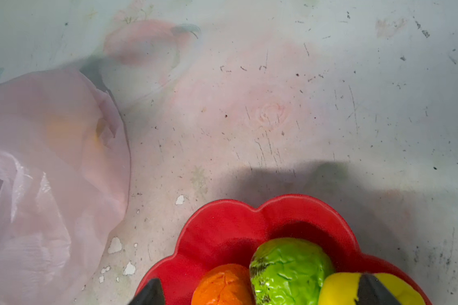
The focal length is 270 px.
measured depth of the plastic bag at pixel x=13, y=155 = 230 mm.
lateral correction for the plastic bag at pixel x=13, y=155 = Left.
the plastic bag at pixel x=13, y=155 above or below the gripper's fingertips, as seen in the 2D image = Above.
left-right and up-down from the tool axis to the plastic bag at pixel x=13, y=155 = 203 mm to the left, then 32 mm down.
